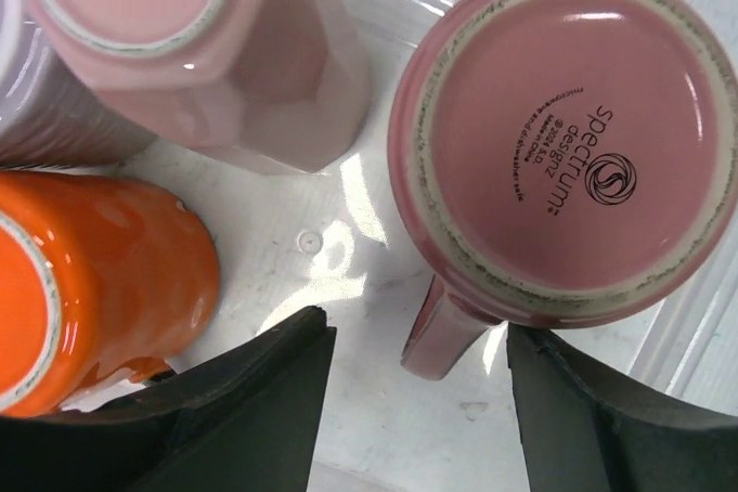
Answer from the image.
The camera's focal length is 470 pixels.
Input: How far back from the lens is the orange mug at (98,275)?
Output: 14.6 cm.
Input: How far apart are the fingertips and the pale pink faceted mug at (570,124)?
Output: 7.5 cm.
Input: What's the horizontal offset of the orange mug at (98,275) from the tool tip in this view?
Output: Left 10.0 cm.
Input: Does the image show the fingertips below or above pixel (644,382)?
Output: Above.
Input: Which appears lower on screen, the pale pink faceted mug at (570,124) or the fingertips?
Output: The fingertips.
